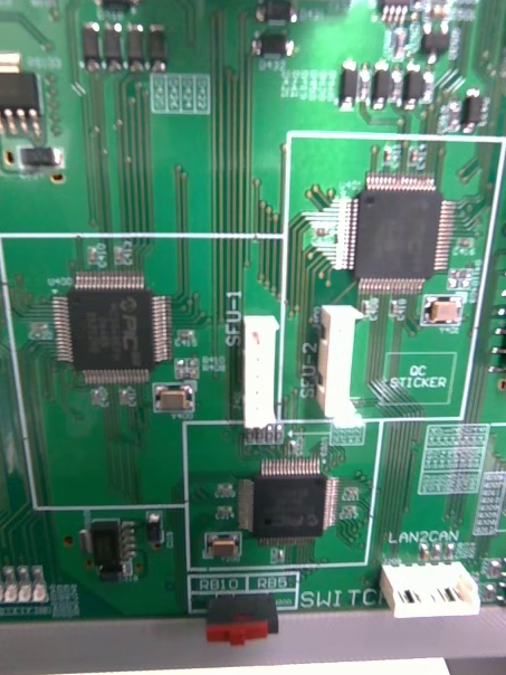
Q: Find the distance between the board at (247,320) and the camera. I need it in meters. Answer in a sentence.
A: Seen from the camera, the board at (247,320) lies at a depth of 0.052 meters.
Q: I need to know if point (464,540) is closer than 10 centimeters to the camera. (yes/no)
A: Yes
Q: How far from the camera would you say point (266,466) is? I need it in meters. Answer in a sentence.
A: From where the picture was taken, point (266,466) is about 0.059 meters away.
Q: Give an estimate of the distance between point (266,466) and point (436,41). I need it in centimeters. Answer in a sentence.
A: The distance from point (266,466) to point (436,41) is 5.3 centimeters.
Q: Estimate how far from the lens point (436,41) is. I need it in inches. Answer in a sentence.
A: The camera sees point (436,41) at a depth of 1.8 inches.
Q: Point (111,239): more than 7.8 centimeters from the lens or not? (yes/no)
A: No
